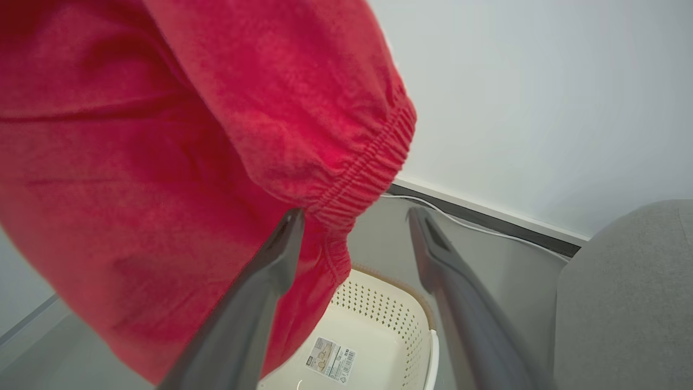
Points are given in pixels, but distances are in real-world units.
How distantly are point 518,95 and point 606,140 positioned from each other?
146 mm

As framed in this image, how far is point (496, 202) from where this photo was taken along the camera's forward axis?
572mm

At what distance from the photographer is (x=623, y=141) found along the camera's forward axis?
15.23 inches

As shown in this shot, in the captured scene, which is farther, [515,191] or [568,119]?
[515,191]

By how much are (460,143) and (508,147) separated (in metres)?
0.087

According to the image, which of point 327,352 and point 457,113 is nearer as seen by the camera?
point 327,352

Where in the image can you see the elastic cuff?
(373, 168)

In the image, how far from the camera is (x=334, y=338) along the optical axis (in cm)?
46.3

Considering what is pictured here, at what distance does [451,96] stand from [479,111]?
60 mm

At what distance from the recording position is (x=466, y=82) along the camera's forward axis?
478 millimetres

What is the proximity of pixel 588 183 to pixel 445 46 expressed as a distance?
34.2 centimetres

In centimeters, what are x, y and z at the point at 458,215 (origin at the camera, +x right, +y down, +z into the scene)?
(26.9, 5.2, 64.5)

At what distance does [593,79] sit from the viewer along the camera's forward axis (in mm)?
372

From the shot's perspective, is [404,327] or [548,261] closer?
[404,327]

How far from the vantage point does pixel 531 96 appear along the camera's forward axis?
431 mm

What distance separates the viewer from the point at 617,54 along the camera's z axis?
1.120 ft

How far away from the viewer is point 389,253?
58.4 centimetres

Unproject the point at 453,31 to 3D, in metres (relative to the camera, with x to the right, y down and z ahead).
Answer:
(0.181, -0.274, 0.448)
